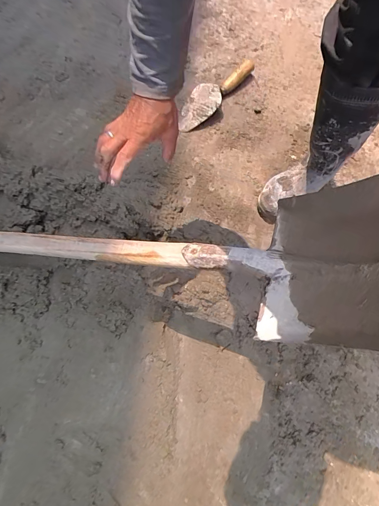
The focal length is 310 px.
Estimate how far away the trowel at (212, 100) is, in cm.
89.1
